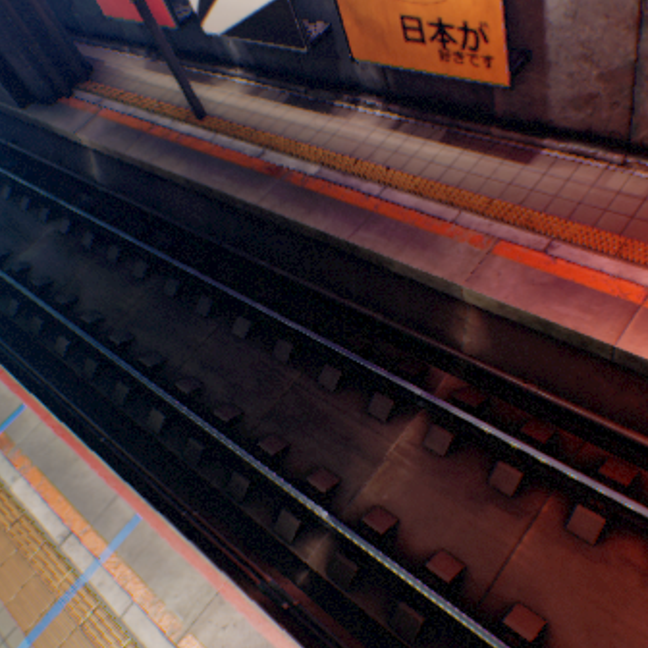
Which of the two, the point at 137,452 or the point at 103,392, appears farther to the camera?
the point at 103,392

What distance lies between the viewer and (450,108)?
979cm

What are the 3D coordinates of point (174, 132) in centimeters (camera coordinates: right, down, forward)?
(-296, -379, 1260)

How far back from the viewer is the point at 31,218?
48.5 feet

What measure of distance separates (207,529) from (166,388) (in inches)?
116

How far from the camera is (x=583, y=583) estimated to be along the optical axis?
650 centimetres

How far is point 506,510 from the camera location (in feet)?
23.8

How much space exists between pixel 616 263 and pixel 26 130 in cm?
1487

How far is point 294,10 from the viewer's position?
9507mm

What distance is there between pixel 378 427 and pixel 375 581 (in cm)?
207

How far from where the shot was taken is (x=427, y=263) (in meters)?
8.36

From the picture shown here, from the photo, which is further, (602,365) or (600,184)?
(600,184)

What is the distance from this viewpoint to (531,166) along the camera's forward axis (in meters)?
8.82

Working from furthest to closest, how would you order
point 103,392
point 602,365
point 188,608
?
point 103,392 → point 602,365 → point 188,608

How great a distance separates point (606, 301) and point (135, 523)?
614 cm

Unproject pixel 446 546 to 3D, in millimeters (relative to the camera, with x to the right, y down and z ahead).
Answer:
(1468, 2671, 7205)

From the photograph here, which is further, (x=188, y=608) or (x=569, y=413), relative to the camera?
(x=569, y=413)

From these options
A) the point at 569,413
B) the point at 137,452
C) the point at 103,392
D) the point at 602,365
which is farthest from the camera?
the point at 103,392

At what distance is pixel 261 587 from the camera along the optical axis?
7.01 m

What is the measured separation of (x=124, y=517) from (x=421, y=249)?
5167 millimetres

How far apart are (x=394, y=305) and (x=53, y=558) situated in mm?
5628

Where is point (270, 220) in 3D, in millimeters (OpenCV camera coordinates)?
(-870, -1695, 10414)

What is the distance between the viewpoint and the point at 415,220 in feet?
29.3
